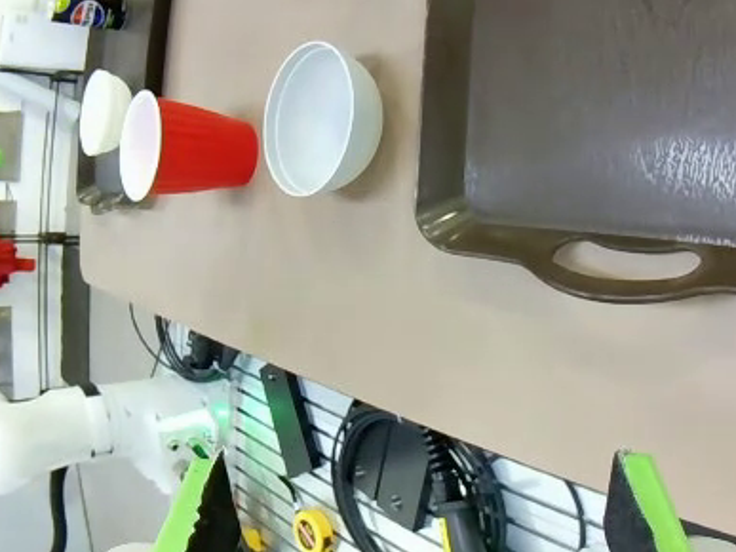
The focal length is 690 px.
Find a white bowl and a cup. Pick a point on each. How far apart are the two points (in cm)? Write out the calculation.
White bowl: pixel (322, 105), depth ~ 53.9 cm
Cup: pixel (179, 145), depth ~ 56.1 cm
Difference in the image plane ~ 12.8 cm
Depth difference = 56.1 - 53.9 = 2.2 cm
Total distance = sqrt(difference in the image plane**2 + depth difference**2) = sqrt(12.8**2 + 2.2**2) = 13.0 cm
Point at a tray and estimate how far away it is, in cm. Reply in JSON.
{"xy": [664, 67], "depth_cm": 33.0}
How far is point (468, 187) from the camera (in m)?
0.435
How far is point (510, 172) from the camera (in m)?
0.409
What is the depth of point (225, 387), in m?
0.966
